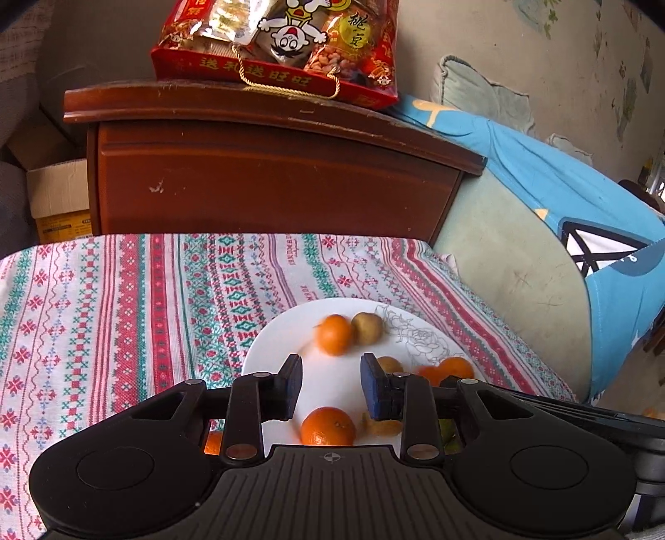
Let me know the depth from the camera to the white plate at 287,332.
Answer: Approx. 232 mm
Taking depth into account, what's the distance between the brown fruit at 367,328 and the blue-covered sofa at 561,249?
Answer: Approx. 251 mm
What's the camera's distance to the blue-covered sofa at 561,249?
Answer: Approx. 285 mm
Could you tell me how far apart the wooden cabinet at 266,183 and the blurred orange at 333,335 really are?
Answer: Approx. 165 mm
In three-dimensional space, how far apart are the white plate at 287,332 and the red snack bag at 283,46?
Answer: Approx. 403 mm
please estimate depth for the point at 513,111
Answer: Approx. 677 mm
